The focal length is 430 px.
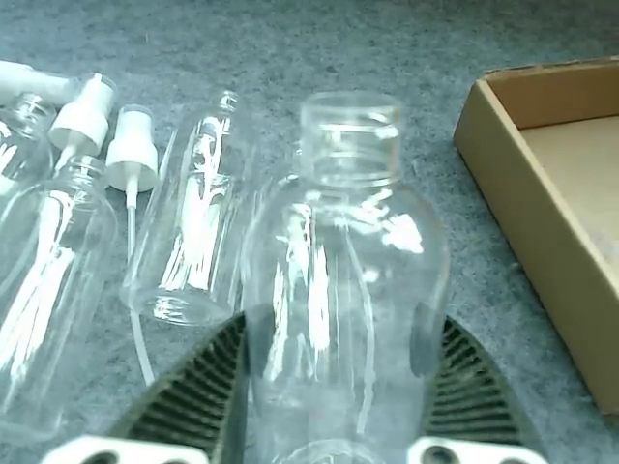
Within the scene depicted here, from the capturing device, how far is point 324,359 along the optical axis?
4.15 inches

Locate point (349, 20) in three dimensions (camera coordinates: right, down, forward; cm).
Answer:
(2.0, -14.6, 30.1)

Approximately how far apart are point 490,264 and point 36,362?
0.195 m

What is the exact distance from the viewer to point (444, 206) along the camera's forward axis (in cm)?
22.1

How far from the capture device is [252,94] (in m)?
0.255

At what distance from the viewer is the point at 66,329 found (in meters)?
0.174

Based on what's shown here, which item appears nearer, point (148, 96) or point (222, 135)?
point (222, 135)

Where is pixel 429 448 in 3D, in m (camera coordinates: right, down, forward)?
(0.018, 0.036, 0.073)

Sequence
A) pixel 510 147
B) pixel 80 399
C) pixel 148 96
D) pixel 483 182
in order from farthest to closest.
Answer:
1. pixel 148 96
2. pixel 483 182
3. pixel 510 147
4. pixel 80 399

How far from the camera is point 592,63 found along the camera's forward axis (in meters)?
0.229

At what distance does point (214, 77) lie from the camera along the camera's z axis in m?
0.261

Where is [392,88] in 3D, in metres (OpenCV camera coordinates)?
(0.043, -0.088, 0.267)

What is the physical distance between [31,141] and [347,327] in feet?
0.581

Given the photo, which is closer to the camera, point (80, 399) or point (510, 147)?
point (80, 399)

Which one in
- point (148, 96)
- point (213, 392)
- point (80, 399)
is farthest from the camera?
point (148, 96)

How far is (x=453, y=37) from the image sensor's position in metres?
0.300

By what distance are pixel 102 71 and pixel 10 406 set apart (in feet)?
0.614

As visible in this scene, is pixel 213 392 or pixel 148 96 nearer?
pixel 213 392

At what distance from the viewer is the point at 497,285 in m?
0.199

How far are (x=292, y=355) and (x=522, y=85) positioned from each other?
19.2 cm

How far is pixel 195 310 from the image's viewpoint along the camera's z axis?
174 millimetres

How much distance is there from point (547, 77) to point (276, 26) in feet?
0.561

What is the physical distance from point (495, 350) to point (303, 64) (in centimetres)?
19.8
